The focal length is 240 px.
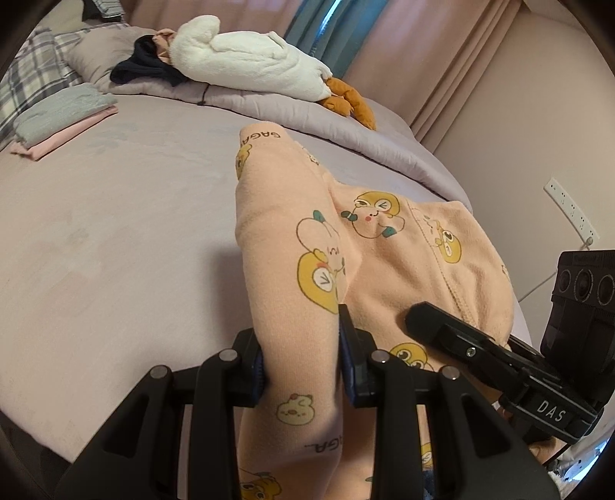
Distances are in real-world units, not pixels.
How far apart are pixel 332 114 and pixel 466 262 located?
0.64 m

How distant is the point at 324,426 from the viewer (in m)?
0.07

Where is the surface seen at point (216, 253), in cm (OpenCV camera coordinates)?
(-10.0, 0.1, 24.5)

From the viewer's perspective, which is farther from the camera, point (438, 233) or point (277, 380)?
point (438, 233)

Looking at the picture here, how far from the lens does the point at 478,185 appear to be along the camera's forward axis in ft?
3.62

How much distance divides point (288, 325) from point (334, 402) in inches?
1.33

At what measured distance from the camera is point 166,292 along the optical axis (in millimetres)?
190

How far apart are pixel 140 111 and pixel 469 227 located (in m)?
0.65

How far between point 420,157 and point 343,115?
0.32m

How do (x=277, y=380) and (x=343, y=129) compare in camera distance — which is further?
(x=343, y=129)

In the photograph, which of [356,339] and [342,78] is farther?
[342,78]

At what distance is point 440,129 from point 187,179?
1.65 meters

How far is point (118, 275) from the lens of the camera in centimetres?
17.4

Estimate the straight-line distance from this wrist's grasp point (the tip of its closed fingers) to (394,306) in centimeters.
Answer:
4.8

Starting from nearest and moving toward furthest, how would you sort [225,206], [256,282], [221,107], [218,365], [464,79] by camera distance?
[218,365] → [256,282] → [225,206] → [221,107] → [464,79]

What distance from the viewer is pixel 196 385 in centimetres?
5.9

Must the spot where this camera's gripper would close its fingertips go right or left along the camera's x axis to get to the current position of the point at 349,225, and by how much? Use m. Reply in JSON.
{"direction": "right", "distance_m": 0.026}

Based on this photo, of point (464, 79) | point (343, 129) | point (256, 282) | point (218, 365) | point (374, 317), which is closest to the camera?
point (218, 365)

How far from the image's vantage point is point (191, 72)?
41.0 cm

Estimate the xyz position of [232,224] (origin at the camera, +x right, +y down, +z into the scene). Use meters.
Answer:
(-0.093, -0.034, 0.280)

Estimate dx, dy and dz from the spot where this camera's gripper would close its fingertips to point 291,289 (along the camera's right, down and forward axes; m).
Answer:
(-0.006, -0.021, -0.044)

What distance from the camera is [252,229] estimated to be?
100 millimetres

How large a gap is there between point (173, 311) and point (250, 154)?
0.15 meters

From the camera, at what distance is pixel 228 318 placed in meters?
0.20

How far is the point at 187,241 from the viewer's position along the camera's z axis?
0.781ft

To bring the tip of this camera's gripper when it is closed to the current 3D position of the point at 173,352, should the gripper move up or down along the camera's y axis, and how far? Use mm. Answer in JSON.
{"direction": "down", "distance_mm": 48}

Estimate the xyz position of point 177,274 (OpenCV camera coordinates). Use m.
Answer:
(-0.129, 0.022, 0.207)
